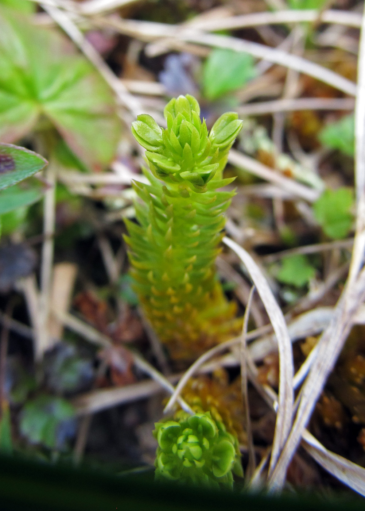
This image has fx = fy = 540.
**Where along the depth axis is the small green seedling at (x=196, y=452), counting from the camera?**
about 75mm

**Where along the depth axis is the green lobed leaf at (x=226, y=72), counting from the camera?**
about 128mm

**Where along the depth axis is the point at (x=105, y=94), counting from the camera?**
about 119mm

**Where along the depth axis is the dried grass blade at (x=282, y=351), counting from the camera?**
about 86mm

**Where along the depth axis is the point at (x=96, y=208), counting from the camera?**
about 119mm

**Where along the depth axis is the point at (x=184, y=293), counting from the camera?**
about 88mm

